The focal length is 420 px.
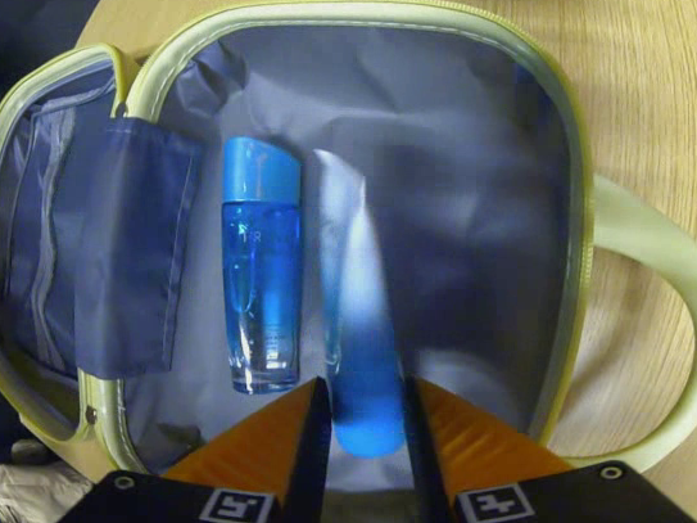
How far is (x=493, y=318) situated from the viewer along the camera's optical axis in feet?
0.584

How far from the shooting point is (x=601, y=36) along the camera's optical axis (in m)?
0.172

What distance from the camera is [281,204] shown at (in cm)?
20.2

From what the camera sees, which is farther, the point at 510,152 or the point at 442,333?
the point at 442,333

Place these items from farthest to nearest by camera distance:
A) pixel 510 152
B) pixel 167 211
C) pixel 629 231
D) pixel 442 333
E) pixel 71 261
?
pixel 71 261
pixel 167 211
pixel 442 333
pixel 510 152
pixel 629 231

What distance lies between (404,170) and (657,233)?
0.122m

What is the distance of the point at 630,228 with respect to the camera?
0.133m

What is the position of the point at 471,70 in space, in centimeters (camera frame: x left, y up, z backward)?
(-5.2, 9.0, -15.2)

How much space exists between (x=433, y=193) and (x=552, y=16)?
147 mm

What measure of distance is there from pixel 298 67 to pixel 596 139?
16.3 centimetres

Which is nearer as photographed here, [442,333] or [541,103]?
[541,103]

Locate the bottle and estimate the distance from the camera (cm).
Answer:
[261, 260], 20.0 cm

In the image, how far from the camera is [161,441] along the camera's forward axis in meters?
0.222

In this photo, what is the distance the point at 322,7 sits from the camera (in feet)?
0.490

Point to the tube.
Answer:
[353,298]

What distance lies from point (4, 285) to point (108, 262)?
0.217 meters

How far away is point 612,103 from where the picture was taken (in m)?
0.175

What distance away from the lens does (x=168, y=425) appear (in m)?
0.230

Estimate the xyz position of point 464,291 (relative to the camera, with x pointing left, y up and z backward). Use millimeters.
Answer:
(-53, -16, -185)
